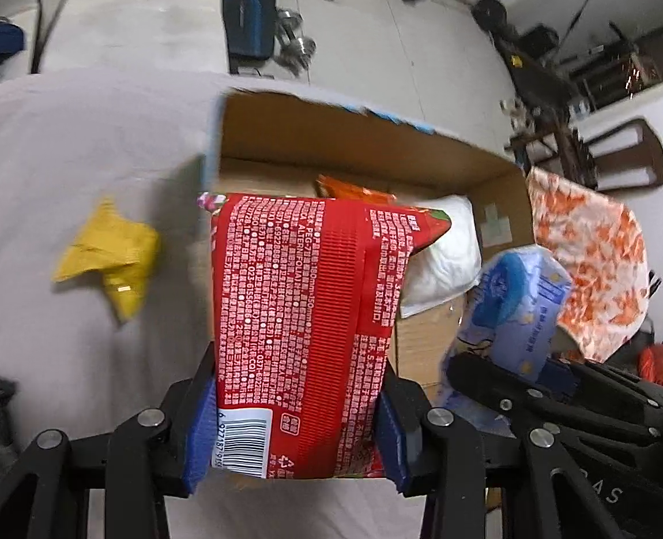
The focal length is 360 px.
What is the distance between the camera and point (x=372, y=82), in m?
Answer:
1.381 m
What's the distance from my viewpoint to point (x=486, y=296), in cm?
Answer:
18.1 cm
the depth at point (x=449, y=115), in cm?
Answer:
160.6 cm
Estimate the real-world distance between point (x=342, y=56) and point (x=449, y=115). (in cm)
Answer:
62.9 cm
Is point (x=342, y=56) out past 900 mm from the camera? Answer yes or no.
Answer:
Yes
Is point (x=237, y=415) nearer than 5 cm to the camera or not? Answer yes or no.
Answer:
No
